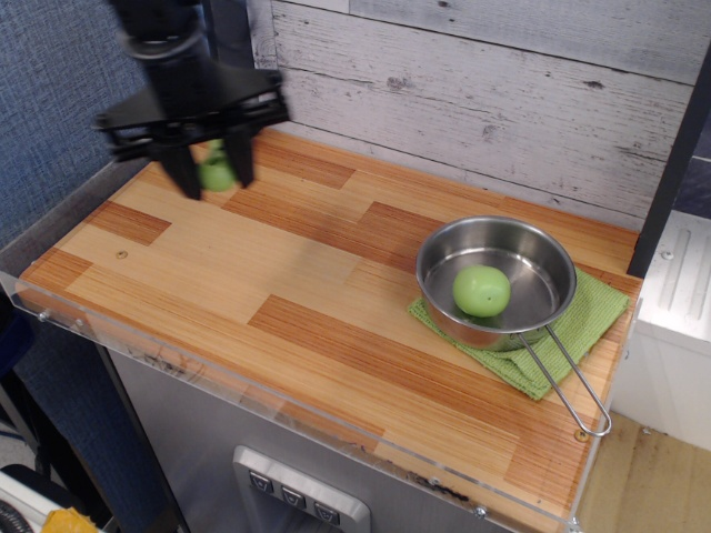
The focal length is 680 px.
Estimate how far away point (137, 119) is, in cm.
35.4
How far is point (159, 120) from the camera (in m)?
0.35
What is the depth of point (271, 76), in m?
0.36
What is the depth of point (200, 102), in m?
0.35
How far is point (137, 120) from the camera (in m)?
0.35
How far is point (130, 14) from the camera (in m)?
0.30
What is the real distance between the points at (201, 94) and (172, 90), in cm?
1.4
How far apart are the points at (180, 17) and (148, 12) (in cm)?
1.4
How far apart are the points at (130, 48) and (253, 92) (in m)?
0.07
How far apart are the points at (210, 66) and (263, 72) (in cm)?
2.8
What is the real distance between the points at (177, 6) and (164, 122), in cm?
6.9
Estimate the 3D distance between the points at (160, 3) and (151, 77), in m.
0.04
